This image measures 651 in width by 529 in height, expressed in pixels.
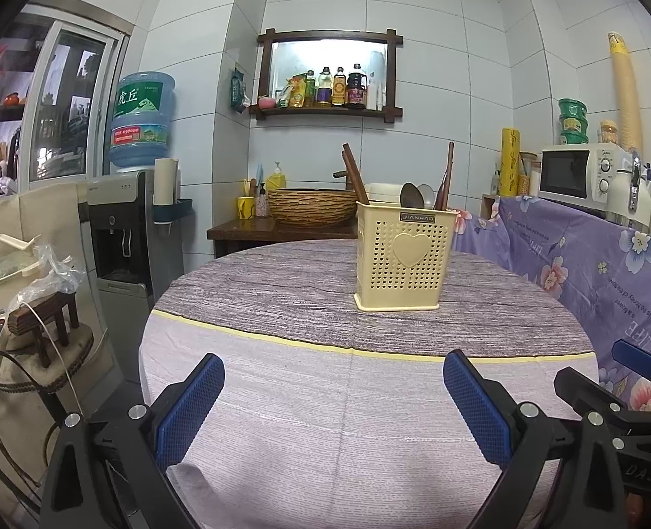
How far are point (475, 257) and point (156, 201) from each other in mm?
1045

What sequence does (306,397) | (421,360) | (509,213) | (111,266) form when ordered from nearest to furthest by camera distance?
(306,397) → (421,360) → (111,266) → (509,213)

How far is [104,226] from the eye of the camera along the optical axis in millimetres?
787

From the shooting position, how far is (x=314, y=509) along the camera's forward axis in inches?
4.73

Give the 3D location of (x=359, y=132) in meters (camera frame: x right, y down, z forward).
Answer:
(0.166, -0.672, 1.267)

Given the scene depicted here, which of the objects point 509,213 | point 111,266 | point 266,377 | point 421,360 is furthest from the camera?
point 509,213

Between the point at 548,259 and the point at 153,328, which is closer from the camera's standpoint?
the point at 153,328

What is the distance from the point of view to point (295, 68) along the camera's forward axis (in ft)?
3.85

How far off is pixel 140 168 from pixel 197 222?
1.139ft

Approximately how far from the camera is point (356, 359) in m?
0.28

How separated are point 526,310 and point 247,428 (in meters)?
0.47

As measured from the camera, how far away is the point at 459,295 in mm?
456

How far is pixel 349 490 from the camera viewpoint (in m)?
0.14

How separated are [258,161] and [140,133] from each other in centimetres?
68.2

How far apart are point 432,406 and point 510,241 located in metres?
1.05

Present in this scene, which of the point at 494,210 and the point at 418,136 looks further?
the point at 418,136

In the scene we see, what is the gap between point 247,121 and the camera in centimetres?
124.8

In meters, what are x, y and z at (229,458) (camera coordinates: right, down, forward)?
(-0.072, 0.140, 0.153)

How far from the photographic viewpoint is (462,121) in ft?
3.90

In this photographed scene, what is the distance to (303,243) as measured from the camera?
771mm

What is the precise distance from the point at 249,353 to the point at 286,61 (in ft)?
4.89

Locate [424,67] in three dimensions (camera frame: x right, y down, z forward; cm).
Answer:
(51.8, -107.0, 111.4)
